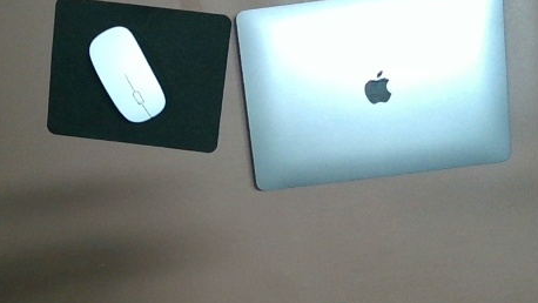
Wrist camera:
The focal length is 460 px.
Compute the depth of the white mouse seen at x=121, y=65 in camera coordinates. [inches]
Looking through the camera, the white mouse seen at x=121, y=65 is about 20.1 in away.

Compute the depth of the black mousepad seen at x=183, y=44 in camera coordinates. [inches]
Looking through the camera, the black mousepad seen at x=183, y=44 is about 20.8 in away.

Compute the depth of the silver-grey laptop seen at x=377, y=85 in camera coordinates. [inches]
Looking through the camera, the silver-grey laptop seen at x=377, y=85 is about 20.7 in away.

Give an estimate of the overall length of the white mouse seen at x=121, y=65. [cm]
The actual length of the white mouse seen at x=121, y=65 is close to 11.1 cm.

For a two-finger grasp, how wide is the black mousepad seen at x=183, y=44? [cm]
The real width of the black mousepad seen at x=183, y=44 is roughly 20.4 cm.

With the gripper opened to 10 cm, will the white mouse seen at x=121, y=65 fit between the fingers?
yes

